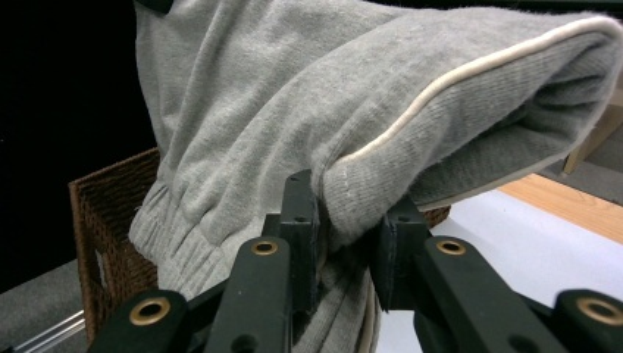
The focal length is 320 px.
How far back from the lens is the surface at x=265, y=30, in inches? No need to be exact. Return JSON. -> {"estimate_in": 5}
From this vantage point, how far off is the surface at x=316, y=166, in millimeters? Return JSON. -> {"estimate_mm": 90}
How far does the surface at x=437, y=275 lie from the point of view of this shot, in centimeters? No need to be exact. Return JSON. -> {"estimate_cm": 6}
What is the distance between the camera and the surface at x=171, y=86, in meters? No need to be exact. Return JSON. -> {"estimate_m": 0.19}
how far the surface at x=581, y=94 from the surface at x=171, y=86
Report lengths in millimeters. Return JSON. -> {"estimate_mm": 187}
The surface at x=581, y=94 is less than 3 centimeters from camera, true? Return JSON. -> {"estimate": false}
